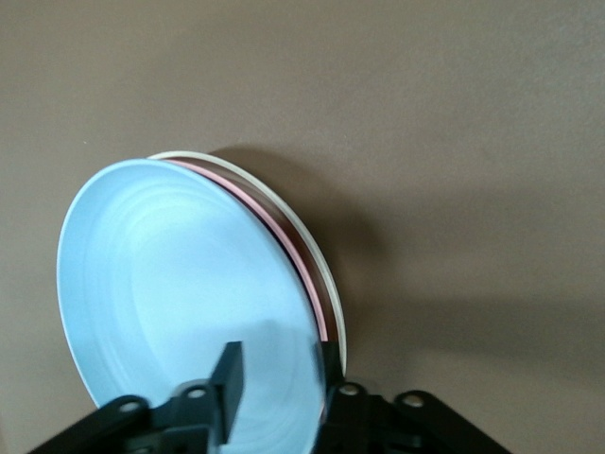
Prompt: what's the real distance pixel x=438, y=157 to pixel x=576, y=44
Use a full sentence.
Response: The distance of pixel x=438, y=157 from pixel x=576, y=44 is about 5.8 cm.

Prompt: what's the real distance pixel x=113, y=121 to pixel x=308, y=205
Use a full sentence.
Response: The distance of pixel x=113, y=121 from pixel x=308, y=205 is about 15.7 cm.

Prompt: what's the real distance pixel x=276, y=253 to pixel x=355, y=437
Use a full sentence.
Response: The distance of pixel x=276, y=253 from pixel x=355, y=437 is about 8.8 cm.

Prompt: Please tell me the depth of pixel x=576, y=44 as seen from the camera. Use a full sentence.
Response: From the viewpoint of this photo, pixel x=576, y=44 is 12.6 cm away.

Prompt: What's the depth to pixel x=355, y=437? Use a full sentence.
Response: The z-distance from the camera to pixel x=355, y=437 is 8.8 cm.

